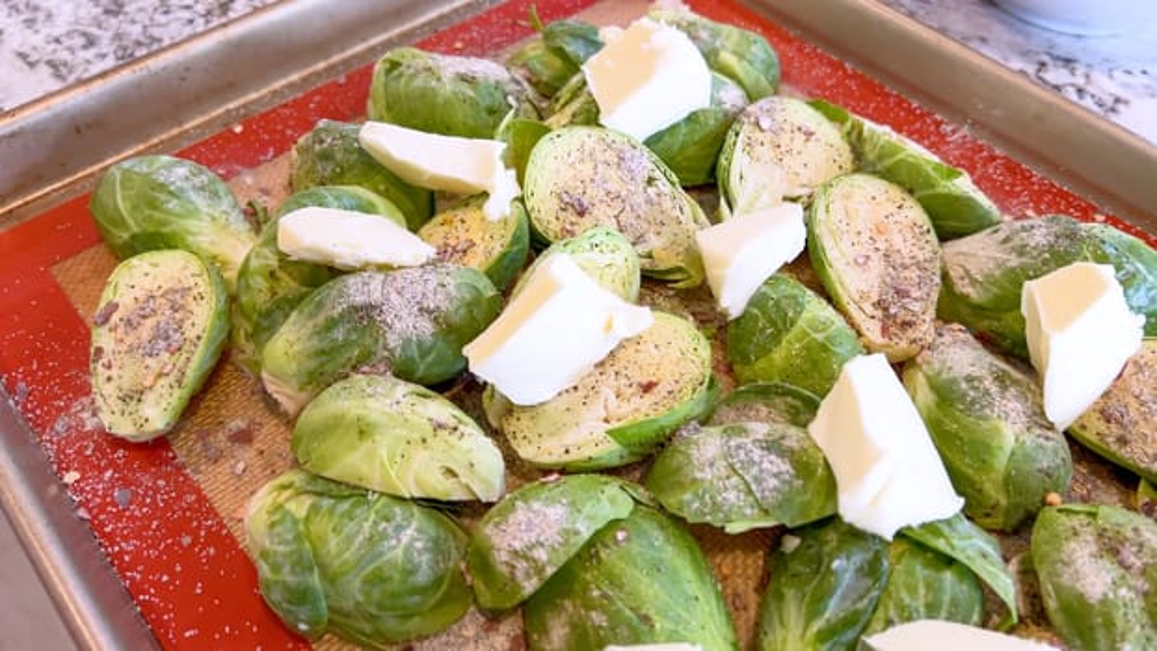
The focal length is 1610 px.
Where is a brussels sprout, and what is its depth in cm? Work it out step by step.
Pixel: (378, 330)
Edges: (261, 365), (499, 294)
Size in pixels = sqrt((499 - 261)^2 + (365 - 294)^2) = 248 px
Physical size: about 4.7 cm
Depth = focal length * physical size / size in pixels = 1610 * 4.7 / 248 = 30.5 cm
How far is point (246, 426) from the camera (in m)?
0.319
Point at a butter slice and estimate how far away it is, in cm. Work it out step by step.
Pixel: (553, 333)
Edges: (478, 376), (614, 294)
Size in pixels = sqrt((614 - 478)^2 + (376 - 294)^2) = 159 px
Physical size: about 2.9 cm
Depth = focal length * physical size / size in pixels = 1610 * 2.9 / 159 = 29.4 cm
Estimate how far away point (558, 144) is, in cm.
34.1
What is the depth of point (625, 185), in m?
0.340
